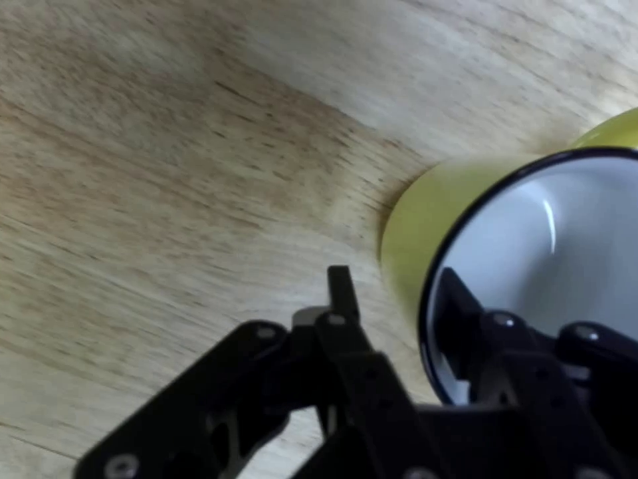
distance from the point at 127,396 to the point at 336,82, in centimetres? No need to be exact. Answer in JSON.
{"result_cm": 17}

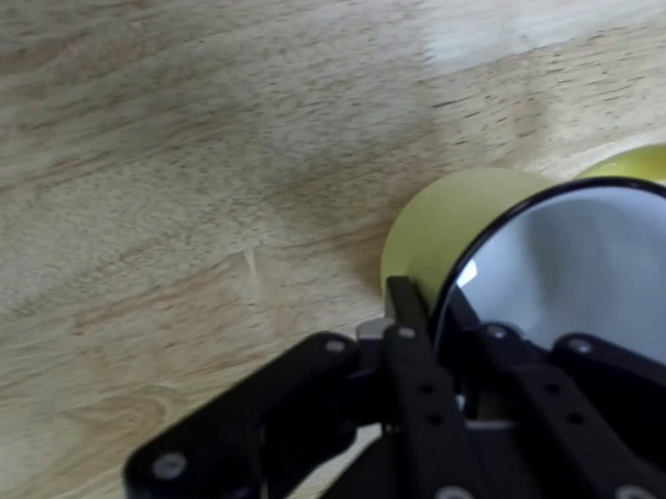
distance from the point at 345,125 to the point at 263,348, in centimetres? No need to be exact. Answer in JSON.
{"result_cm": 11}

